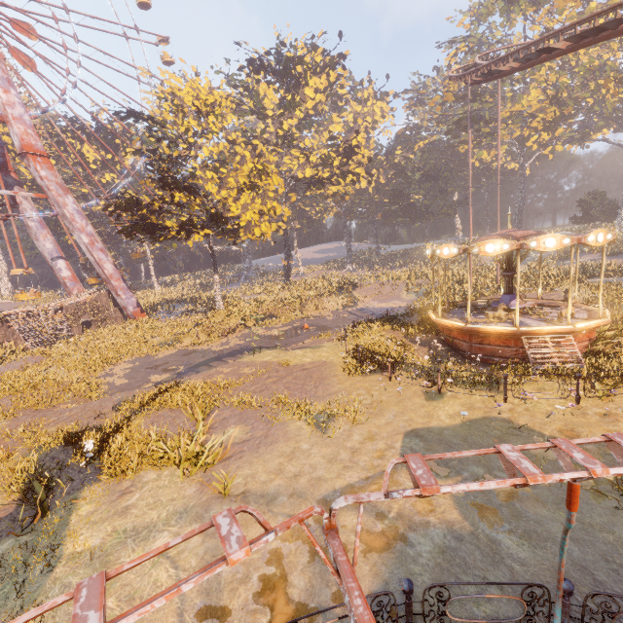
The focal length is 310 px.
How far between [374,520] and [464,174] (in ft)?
222

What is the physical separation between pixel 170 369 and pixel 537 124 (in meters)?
50.0

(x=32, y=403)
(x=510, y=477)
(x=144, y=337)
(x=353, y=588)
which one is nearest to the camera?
(x=353, y=588)

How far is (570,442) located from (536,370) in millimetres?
12999

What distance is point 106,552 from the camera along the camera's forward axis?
19.8 feet

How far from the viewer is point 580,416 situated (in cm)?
902

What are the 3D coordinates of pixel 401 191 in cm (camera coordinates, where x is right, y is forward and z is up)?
(1541, 5331, 2058)

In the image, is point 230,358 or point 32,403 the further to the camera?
point 230,358

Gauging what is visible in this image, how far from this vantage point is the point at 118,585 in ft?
17.6

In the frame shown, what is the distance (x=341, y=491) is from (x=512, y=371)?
9.10 m

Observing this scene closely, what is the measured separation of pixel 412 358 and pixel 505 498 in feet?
26.8

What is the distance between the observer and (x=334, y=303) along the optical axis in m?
32.9

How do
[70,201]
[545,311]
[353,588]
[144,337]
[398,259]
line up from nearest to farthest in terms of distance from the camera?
[353,588], [545,311], [144,337], [70,201], [398,259]

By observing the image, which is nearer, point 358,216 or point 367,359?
point 367,359

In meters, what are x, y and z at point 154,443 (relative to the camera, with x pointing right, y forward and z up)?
(-4.55, 9.02, -3.82)

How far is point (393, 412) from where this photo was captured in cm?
1027

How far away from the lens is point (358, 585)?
136 centimetres

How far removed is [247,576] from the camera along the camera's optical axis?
5453 mm

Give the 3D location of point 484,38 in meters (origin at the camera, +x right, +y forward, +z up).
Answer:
(24.08, 43.41, 38.05)

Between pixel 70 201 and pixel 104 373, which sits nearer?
pixel 104 373

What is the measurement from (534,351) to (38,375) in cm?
2522

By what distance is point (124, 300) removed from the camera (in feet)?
98.5

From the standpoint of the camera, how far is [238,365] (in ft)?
53.5
